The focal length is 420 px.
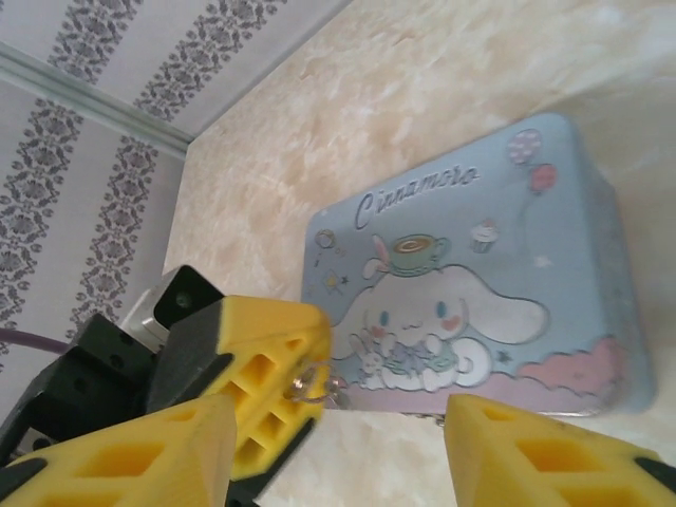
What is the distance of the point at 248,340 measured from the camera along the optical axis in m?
0.14

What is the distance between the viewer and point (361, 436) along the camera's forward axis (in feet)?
0.99

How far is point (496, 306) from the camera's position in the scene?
0.18 meters

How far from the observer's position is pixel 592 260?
0.506 ft

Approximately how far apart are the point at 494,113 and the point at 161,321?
0.842 feet

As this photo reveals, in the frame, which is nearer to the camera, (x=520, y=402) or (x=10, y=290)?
(x=520, y=402)

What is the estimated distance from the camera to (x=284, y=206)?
18.42 inches

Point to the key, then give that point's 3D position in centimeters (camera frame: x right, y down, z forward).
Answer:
[310,381], at (-1.0, 4.4, 14.9)

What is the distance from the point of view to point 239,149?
60.6 cm

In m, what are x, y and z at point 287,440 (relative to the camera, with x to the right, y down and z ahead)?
(-0.018, 0.066, 0.149)

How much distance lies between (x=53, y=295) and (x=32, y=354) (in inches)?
3.56

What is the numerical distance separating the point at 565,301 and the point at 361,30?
0.40 meters

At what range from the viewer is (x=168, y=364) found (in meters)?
0.15

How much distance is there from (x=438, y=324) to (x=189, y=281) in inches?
5.21

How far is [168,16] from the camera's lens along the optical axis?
0.57 m

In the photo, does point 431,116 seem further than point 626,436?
Yes

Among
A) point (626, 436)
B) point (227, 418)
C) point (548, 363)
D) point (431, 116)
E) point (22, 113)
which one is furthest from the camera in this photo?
point (22, 113)

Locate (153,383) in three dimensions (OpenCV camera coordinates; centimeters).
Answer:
(-6.6, 4.5, 14.8)
